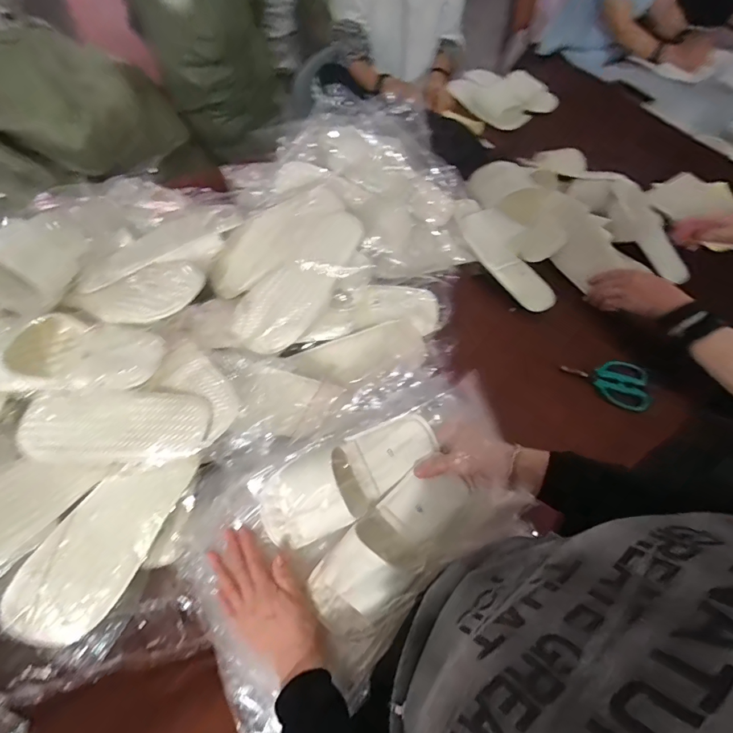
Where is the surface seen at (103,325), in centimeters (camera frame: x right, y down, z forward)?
(-34.1, -5.3, 53.0)

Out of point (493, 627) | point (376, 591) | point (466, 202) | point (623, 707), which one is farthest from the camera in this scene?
point (466, 202)

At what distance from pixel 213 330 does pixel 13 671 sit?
0.420 meters

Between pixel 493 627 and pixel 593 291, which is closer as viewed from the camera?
pixel 493 627

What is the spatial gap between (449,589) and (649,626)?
0.210 meters

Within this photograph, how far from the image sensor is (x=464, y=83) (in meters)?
1.148

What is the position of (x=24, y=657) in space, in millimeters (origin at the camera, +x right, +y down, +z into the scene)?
(-363, 308, 434)

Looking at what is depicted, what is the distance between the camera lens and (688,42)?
1516 millimetres

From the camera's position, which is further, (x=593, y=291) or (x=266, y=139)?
(x=266, y=139)

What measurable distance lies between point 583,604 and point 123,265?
67.4cm

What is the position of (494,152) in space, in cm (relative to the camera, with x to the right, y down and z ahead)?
(30.4, -50.7, 97.0)

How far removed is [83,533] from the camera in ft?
1.542

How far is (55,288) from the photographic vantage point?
0.540 meters

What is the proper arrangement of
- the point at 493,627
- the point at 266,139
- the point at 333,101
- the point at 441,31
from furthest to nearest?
the point at 441,31 → the point at 266,139 → the point at 333,101 → the point at 493,627

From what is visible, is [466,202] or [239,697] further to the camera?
[466,202]

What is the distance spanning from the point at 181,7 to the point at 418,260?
56.60 inches

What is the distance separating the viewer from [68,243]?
0.570 m

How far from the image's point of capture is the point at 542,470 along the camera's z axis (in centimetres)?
43.2

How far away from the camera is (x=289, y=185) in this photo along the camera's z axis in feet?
2.198

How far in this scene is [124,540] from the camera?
0.481m

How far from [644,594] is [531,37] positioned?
259.1 cm

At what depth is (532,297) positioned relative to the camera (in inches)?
29.83

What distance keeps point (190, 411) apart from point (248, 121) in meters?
1.891
